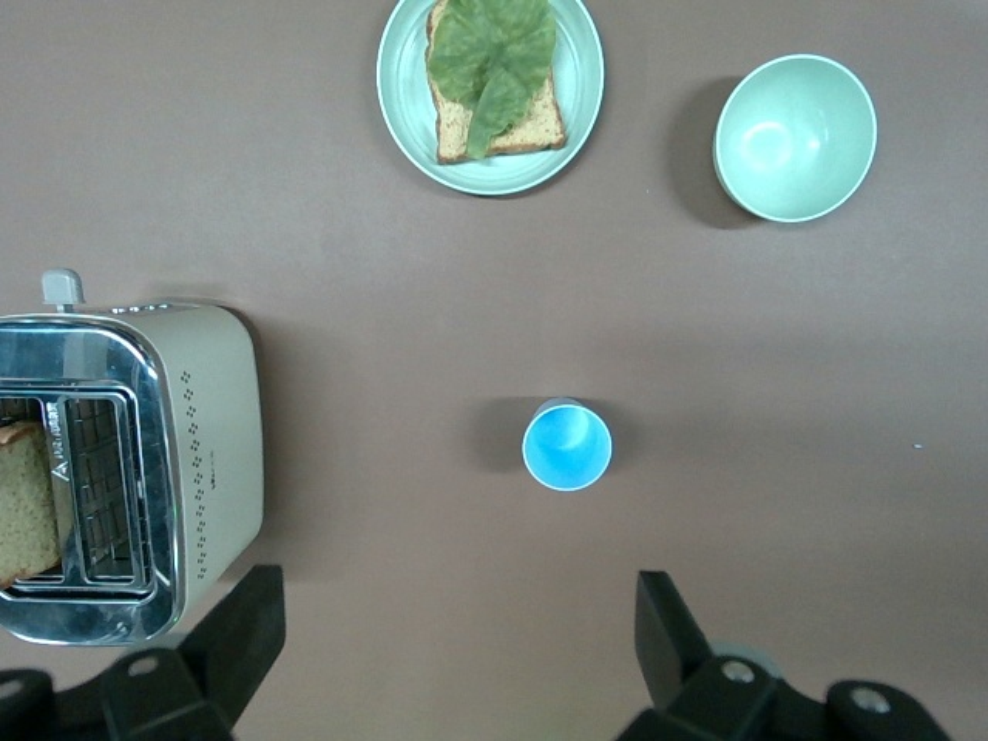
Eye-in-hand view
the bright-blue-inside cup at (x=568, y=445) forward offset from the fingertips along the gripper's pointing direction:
42.3 cm
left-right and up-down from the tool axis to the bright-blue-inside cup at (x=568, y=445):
Right: 7.8 cm / down: 4.2 cm
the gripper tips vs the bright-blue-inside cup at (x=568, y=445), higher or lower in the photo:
Lower
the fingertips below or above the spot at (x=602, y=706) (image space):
Above
